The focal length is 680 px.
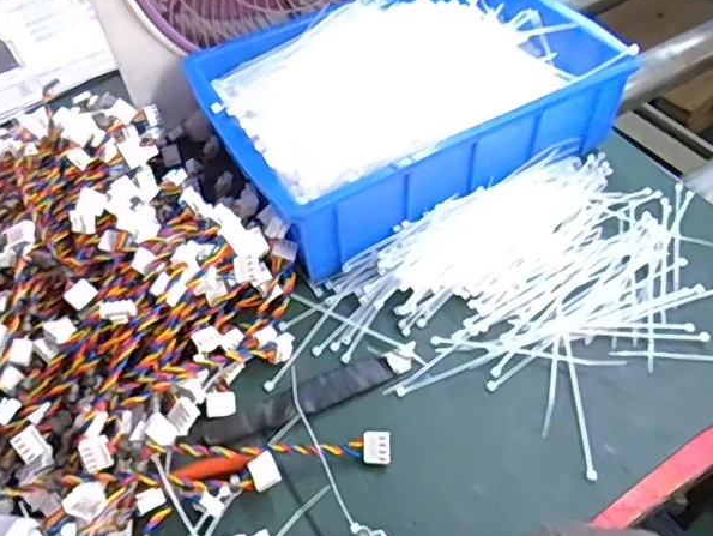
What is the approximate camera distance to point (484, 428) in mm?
420

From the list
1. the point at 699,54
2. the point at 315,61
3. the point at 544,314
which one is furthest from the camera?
the point at 699,54

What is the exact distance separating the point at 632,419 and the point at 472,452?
0.098 meters

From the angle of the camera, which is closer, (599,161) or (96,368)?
(96,368)

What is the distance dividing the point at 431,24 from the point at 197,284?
0.303 meters

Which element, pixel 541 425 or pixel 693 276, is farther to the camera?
pixel 693 276

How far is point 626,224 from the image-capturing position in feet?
1.646

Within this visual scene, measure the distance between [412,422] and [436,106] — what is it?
0.742ft

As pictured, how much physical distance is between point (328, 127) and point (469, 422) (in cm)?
21.6

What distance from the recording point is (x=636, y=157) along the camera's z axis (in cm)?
53.5

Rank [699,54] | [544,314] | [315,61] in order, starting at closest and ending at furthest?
[544,314] → [315,61] → [699,54]

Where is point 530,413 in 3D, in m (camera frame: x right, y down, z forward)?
(0.106, 0.087, 0.424)

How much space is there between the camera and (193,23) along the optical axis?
1.697 feet

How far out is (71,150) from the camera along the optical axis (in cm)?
47.5

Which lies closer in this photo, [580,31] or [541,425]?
[541,425]

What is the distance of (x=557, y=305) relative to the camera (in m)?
0.461

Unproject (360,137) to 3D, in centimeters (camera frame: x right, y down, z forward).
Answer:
(0.2, -9.1, 46.6)

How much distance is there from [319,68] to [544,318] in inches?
9.54

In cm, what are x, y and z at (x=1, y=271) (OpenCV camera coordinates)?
(-22.6, 0.2, 42.5)

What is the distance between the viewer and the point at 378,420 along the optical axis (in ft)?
1.373

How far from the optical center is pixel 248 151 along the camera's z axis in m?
0.452

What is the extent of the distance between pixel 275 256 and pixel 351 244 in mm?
55

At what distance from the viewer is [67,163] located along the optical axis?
1.559 ft
